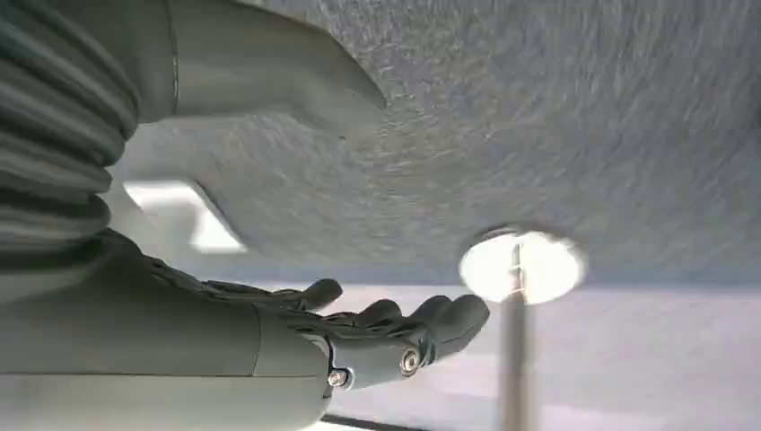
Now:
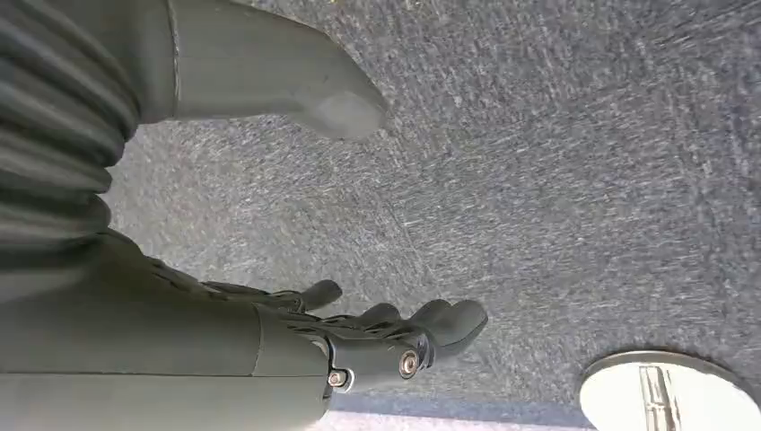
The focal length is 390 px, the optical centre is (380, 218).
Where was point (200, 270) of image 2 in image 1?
hidden
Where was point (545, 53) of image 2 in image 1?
out of view
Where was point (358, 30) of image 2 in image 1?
out of view
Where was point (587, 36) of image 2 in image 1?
out of view
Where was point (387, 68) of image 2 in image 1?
out of view
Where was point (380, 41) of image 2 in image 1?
out of view
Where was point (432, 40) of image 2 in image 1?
out of view
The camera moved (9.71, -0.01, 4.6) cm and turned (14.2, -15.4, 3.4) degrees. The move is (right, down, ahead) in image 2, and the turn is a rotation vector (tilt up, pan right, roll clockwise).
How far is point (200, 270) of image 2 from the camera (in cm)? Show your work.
Match in image 1: hidden, so can't triangulate
Estimated depth ~ 134.1 cm
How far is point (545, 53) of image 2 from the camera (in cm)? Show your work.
Match in image 1: out of view, so can't triangulate
Estimated depth ~ 58.6 cm
